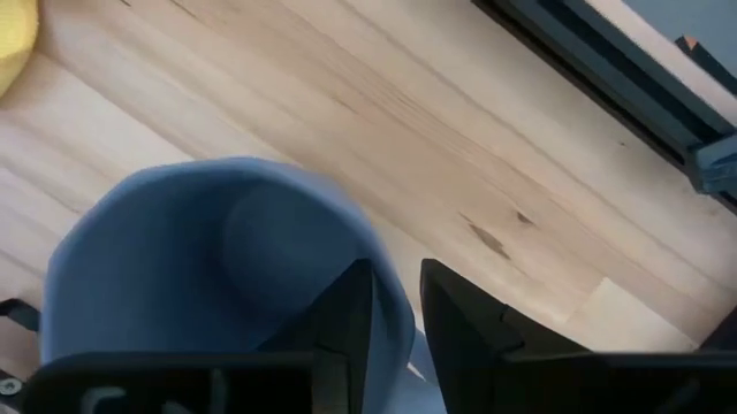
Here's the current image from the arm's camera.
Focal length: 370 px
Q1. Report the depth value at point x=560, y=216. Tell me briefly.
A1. Looking through the camera, point x=560, y=216 is about 192 mm away.

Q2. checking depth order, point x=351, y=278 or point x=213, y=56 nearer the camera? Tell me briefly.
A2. Looking at point x=351, y=278 and point x=213, y=56, what sits nearer the lens is point x=351, y=278.

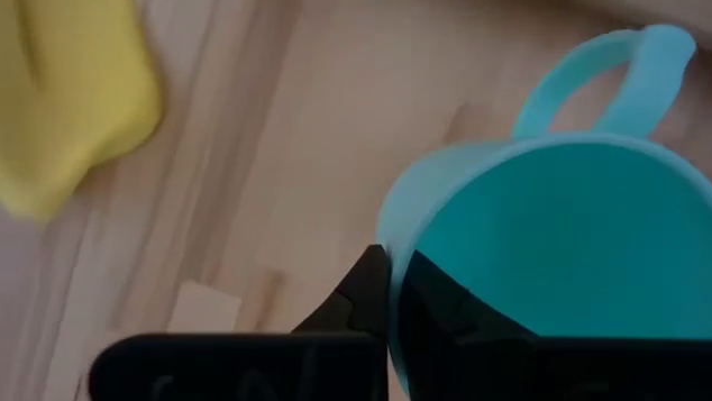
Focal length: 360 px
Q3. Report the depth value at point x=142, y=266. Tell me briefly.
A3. Looking through the camera, point x=142, y=266 is about 244 mm away.

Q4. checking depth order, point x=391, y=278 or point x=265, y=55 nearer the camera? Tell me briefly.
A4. Looking at point x=391, y=278 and point x=265, y=55, what sits nearer the lens is point x=391, y=278.

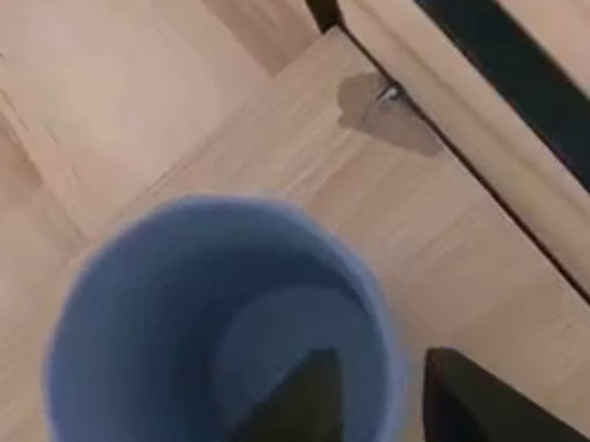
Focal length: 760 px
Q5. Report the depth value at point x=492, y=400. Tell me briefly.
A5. Looking through the camera, point x=492, y=400 is about 86 mm away.

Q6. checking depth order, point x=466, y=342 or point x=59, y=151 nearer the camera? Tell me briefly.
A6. Looking at point x=466, y=342 and point x=59, y=151, what sits nearer the lens is point x=466, y=342.

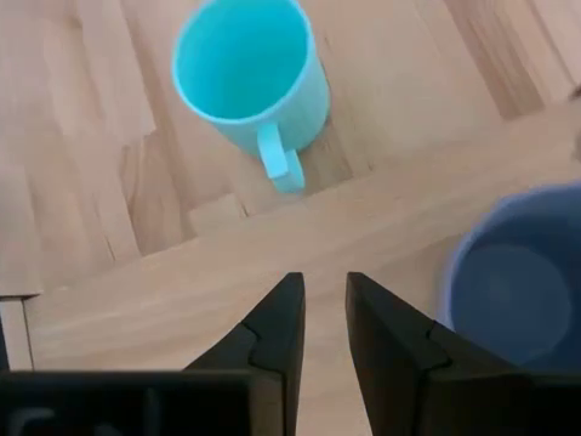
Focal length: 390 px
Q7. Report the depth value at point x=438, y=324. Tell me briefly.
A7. Looking through the camera, point x=438, y=324 is about 75 mm away.

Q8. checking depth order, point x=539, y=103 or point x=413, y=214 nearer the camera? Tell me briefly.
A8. Looking at point x=539, y=103 and point x=413, y=214, what sits nearer the lens is point x=413, y=214.

